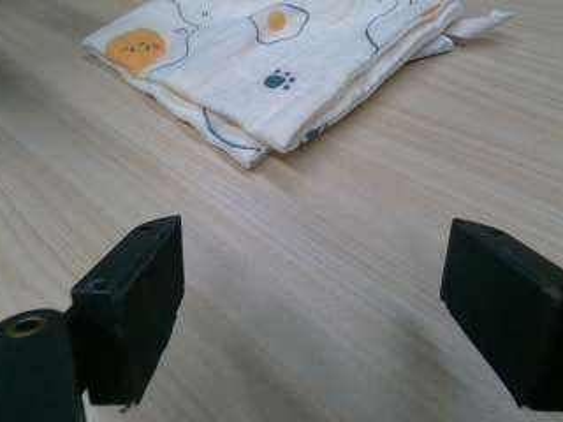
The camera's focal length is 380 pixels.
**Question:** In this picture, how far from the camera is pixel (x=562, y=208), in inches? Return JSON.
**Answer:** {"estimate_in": 5.3}

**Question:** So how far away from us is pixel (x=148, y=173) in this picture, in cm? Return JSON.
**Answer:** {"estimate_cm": 15.8}

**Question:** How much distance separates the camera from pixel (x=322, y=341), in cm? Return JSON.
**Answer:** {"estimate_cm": 11.3}

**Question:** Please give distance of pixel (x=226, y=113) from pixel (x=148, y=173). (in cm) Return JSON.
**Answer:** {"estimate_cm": 4.1}

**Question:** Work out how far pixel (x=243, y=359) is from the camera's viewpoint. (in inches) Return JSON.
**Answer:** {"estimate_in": 4.4}

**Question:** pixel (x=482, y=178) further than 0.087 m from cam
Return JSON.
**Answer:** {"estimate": true}

